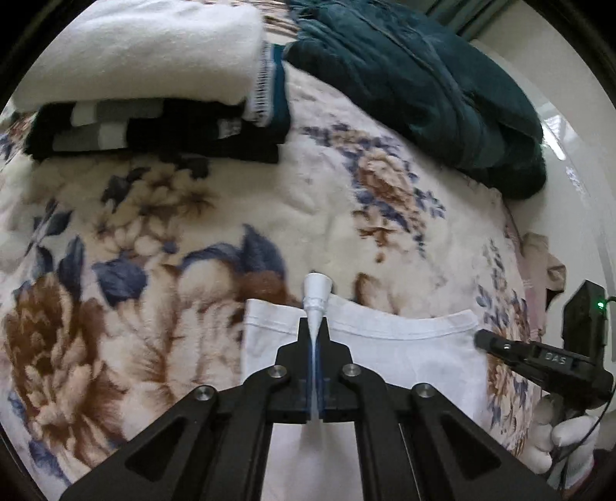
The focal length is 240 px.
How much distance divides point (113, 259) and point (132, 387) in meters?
0.103

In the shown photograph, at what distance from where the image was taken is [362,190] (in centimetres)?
30.3

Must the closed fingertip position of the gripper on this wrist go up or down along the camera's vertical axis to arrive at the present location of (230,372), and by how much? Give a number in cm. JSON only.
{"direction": "down", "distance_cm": 5.2}

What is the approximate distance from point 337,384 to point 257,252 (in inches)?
6.14

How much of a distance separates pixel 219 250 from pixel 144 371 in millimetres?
122

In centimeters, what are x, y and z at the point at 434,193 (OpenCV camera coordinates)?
(22.8, -12.2, 37.3)

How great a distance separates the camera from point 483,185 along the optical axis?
1.612ft

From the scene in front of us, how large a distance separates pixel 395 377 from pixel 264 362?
12.4 cm

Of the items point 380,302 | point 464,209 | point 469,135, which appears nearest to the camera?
point 380,302

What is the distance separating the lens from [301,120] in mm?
315

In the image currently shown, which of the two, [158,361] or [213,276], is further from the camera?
[213,276]

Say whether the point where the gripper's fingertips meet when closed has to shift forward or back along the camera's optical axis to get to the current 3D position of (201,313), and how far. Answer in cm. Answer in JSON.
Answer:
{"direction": "forward", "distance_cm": 4.2}

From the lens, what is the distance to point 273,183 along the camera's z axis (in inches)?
9.94

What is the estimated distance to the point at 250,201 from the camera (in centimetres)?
23.3

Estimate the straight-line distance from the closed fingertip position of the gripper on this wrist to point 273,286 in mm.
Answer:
85

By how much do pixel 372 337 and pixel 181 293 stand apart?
0.568 ft

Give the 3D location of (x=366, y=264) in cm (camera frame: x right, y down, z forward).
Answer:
(6.4, 0.4, 25.9)

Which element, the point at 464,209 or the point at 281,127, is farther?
the point at 464,209

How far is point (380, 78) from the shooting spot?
0.320 m

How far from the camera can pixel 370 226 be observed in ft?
0.931

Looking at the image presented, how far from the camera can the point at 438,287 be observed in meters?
0.296

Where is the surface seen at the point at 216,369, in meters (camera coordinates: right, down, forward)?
(-0.071, 0.084, 0.160)

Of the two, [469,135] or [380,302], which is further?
[469,135]

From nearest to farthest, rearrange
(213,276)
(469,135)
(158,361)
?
(158,361) → (213,276) → (469,135)

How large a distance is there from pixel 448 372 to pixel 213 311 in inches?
9.86

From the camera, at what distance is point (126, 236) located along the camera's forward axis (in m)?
0.156

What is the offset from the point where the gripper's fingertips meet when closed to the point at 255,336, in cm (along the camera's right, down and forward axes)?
(-4.2, 2.5, 4.6)
